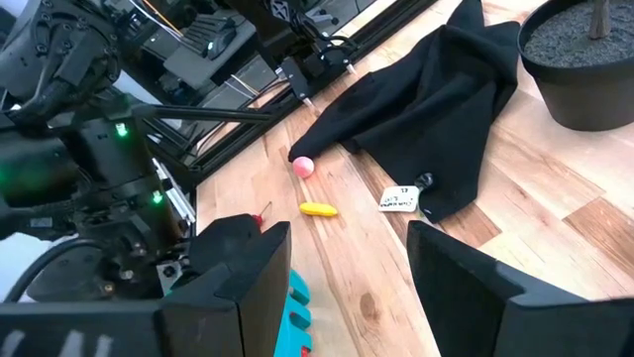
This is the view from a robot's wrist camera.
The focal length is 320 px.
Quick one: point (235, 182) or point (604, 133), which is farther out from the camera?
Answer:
It's point (235, 182).
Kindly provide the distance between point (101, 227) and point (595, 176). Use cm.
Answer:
About 42 cm.
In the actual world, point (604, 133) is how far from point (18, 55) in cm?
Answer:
About 50 cm, straight-line.
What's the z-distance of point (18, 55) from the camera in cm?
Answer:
Point (18, 55) sits about 22 cm away.
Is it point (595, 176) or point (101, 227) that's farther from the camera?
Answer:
Point (595, 176) sits farther back.
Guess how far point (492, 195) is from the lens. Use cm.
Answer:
It's roughly 34 cm from the lens.
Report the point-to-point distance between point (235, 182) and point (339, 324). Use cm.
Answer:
Around 37 cm.
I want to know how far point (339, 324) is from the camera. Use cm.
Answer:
Around 34 cm.
